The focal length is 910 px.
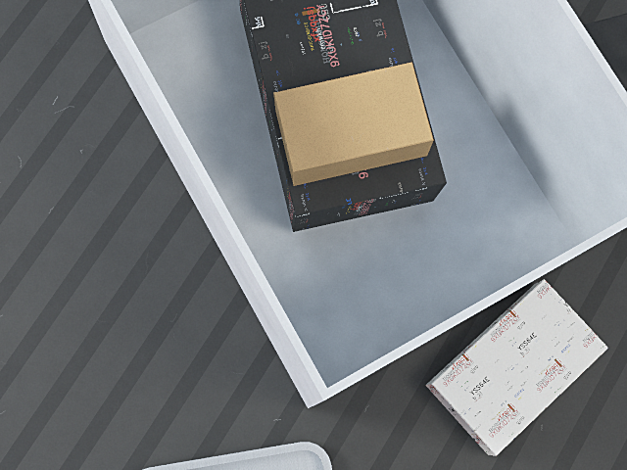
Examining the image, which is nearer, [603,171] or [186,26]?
[603,171]

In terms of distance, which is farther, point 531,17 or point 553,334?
point 553,334

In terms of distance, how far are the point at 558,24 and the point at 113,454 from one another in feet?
1.693

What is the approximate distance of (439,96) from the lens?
883 millimetres

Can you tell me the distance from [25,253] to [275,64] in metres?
0.285

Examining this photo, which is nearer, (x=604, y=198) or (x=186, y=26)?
(x=604, y=198)

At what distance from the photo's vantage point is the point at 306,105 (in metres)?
0.754

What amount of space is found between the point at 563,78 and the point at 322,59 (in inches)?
8.40

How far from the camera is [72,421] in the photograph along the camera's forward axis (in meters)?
0.803

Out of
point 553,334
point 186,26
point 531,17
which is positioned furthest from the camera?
point 186,26

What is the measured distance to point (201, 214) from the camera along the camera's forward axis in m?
0.844

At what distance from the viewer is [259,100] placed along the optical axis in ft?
2.860

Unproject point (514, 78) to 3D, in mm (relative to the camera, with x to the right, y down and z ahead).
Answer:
(177, -137, 801)

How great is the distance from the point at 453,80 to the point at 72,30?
372 millimetres

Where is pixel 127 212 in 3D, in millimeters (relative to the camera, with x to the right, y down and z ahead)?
(-172, -20, 845)

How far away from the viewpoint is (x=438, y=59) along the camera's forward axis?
0.891 meters

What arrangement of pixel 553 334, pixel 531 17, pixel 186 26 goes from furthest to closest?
pixel 186 26
pixel 553 334
pixel 531 17

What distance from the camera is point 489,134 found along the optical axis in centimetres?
87.7

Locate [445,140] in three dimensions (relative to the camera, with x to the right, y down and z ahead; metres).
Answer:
(0.126, -0.091, 0.873)

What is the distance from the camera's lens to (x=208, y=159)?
2.811 feet

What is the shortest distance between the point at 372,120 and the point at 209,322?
23.8cm

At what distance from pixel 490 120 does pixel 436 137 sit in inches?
2.20

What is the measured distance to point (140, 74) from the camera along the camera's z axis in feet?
2.168
